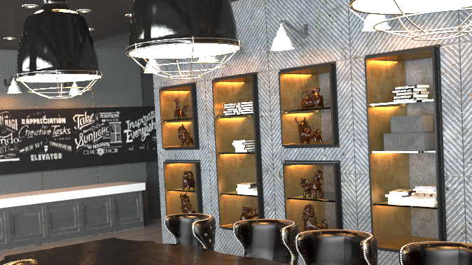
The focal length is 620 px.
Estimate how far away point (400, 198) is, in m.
5.82
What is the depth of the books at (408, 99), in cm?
569.0
